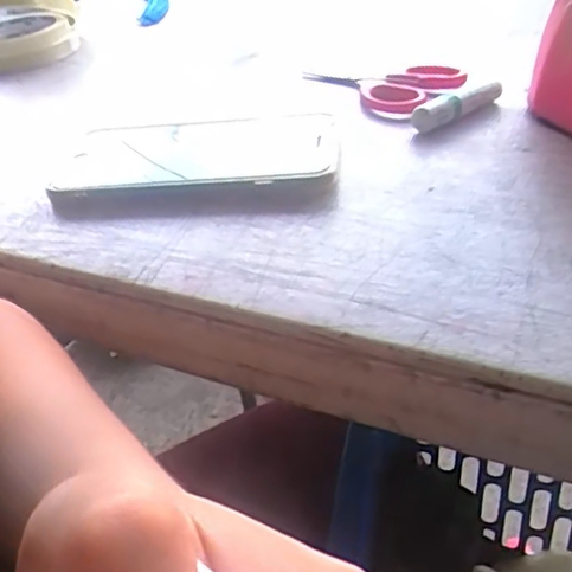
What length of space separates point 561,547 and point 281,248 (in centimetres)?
28.7

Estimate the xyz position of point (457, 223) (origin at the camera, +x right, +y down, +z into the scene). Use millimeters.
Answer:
(80, -29, 314)

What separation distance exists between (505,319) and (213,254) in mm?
130

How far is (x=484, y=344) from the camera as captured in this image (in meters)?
0.254

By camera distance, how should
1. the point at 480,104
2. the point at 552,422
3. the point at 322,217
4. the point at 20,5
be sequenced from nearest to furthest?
the point at 552,422, the point at 322,217, the point at 480,104, the point at 20,5

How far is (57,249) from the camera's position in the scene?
1.078ft

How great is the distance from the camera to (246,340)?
0.285 metres

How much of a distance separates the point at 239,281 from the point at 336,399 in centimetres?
6.6

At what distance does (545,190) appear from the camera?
333 mm

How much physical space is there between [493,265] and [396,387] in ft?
0.230

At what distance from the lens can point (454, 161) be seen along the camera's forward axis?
0.359 meters

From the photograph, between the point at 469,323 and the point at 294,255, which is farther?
the point at 294,255

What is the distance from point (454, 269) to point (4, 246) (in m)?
0.221

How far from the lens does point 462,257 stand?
0.965ft

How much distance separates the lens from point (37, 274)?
327 millimetres

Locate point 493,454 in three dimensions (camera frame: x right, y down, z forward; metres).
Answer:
(0.080, 0.065, 0.262)

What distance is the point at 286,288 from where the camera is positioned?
28.9cm

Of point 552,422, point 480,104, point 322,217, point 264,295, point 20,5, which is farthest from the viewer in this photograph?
point 20,5

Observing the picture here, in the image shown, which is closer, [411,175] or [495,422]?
[495,422]

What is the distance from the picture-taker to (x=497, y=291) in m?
0.274

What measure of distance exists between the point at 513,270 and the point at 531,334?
0.037 meters

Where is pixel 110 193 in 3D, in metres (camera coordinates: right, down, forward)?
(-0.093, -0.049, 0.350)

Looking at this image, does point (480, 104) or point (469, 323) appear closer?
point (469, 323)
